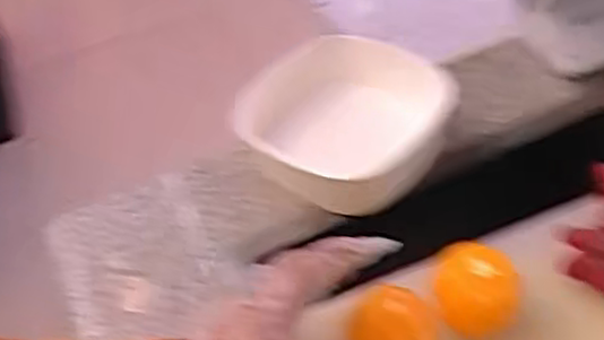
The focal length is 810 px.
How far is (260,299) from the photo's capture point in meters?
0.51

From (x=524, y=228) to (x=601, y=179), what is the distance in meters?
0.07

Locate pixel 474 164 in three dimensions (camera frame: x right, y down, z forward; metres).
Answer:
(0.149, -0.005, 0.696)

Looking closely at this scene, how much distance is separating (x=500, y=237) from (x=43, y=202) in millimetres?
1441

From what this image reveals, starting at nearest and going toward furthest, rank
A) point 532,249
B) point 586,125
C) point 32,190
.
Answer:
point 532,249, point 586,125, point 32,190

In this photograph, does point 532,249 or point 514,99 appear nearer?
point 532,249

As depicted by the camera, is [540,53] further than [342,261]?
Yes

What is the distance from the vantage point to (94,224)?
709 millimetres

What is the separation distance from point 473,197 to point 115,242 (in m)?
0.31

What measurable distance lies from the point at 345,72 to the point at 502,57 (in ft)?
0.53

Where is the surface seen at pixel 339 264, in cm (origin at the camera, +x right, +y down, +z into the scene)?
(2.5, 6.2, 53.3)

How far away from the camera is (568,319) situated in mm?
598

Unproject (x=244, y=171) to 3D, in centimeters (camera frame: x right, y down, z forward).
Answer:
(-5.0, 0.1, 71.6)

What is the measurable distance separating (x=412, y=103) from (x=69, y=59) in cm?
153.7

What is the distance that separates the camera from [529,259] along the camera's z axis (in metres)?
0.64

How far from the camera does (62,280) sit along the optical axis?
678 mm

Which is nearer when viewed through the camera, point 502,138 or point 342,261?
point 342,261

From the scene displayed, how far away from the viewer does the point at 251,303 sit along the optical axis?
1.671 ft

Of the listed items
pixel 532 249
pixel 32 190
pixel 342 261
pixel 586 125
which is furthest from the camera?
pixel 32 190

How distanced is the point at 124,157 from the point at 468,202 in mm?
1332

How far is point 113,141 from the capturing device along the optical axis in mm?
1974

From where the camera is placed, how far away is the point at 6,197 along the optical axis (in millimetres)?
1900

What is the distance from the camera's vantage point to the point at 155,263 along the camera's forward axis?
0.68 m
